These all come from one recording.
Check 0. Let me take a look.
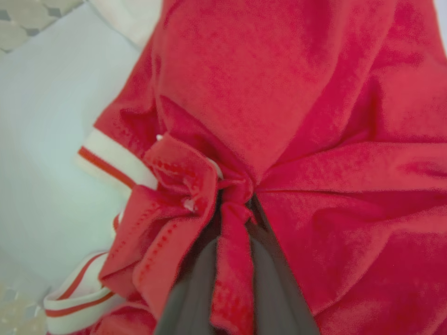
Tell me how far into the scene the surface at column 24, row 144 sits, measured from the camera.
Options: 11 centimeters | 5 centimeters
11 centimeters

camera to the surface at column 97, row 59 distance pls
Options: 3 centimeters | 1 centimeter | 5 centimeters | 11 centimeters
11 centimeters

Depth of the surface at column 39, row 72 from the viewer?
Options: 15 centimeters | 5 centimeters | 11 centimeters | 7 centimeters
11 centimeters

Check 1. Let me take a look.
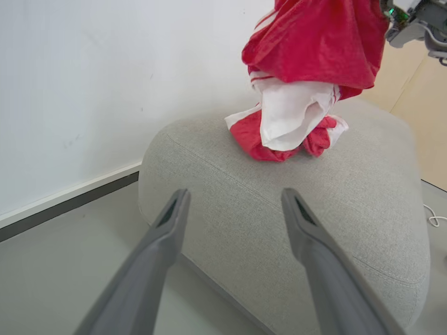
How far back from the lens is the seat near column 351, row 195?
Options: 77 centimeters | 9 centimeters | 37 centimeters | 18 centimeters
37 centimeters

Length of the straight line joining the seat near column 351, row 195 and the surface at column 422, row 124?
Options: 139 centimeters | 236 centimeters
139 centimeters

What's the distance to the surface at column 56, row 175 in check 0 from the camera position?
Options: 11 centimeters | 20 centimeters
11 centimeters

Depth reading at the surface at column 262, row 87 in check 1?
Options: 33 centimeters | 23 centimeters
33 centimeters

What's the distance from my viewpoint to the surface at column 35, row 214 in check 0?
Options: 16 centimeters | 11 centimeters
11 centimeters

